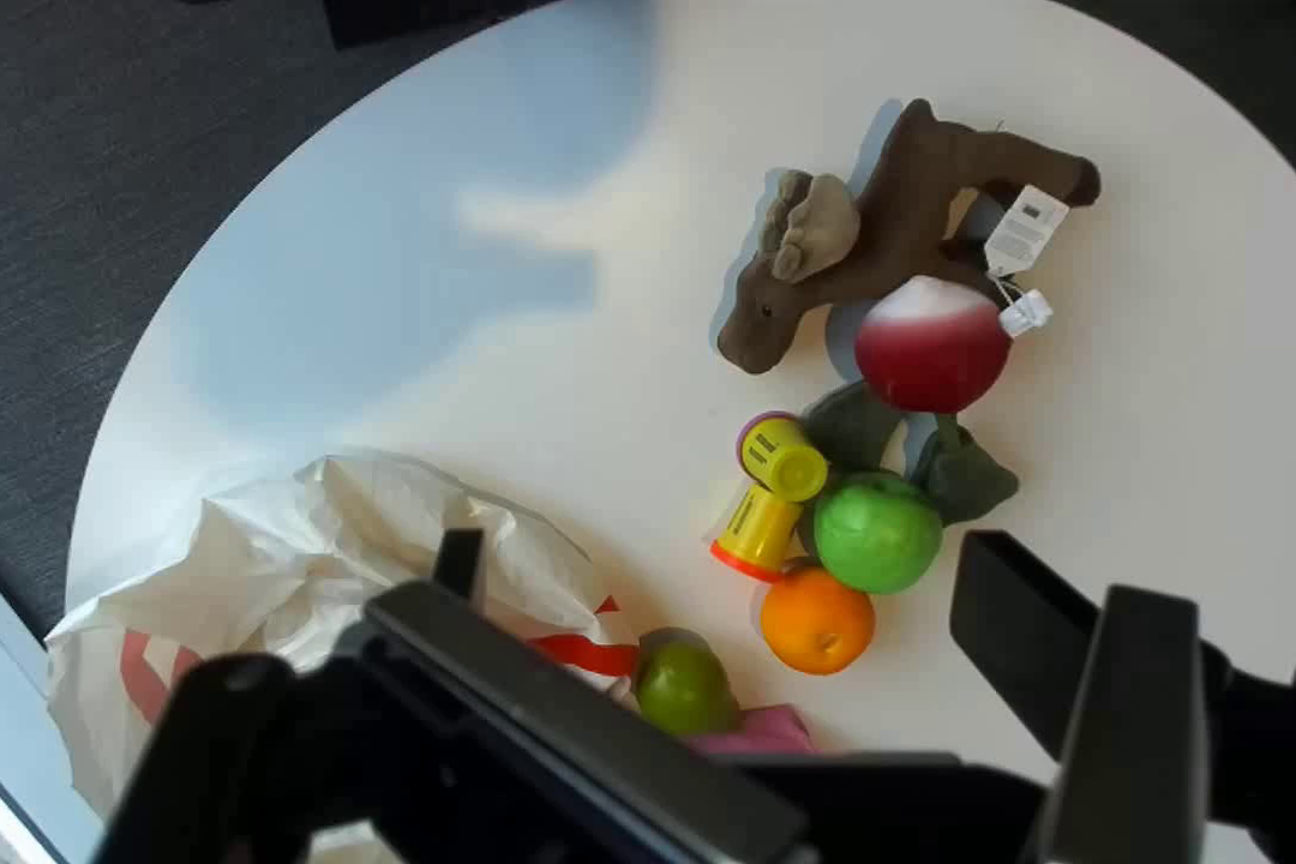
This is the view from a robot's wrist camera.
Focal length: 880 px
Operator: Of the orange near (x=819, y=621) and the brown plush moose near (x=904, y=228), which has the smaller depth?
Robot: the brown plush moose
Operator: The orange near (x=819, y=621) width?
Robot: approximately 7.2 cm
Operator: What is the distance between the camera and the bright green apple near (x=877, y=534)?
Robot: approximately 54.1 cm
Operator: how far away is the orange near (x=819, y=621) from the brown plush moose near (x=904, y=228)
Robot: approximately 25.4 cm
